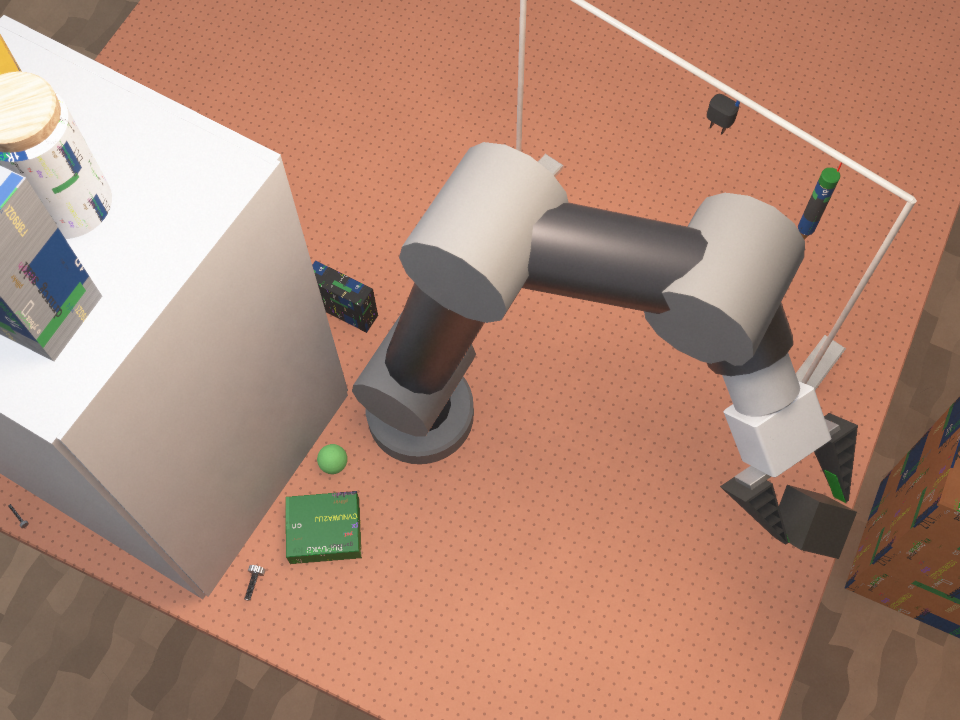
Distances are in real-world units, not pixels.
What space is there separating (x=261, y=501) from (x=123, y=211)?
1.514ft

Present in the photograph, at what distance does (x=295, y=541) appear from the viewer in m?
1.288

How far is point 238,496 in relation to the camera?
1.229 meters

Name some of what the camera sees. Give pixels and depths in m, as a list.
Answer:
- ball [332, 459]: 1.325 m
- cube [815, 521]: 1.020 m

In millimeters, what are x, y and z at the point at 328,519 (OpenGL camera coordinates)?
(-170, -179, -1298)

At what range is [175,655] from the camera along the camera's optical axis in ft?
7.054

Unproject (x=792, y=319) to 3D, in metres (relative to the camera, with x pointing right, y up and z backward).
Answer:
(0.388, 0.050, -1.432)

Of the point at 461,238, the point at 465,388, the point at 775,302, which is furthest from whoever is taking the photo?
the point at 465,388

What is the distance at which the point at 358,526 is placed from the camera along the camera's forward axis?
1300mm

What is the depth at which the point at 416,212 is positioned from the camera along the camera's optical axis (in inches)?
59.24

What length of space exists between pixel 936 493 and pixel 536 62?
88.8 centimetres

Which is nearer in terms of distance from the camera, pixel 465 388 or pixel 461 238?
pixel 461 238

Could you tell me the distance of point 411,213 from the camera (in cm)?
150.4

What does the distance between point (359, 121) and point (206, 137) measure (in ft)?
2.036

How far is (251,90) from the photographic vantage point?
5.221ft

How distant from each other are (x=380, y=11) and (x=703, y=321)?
3.041 ft

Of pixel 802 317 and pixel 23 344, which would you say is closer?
pixel 23 344

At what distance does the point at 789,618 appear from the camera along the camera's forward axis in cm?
127.6
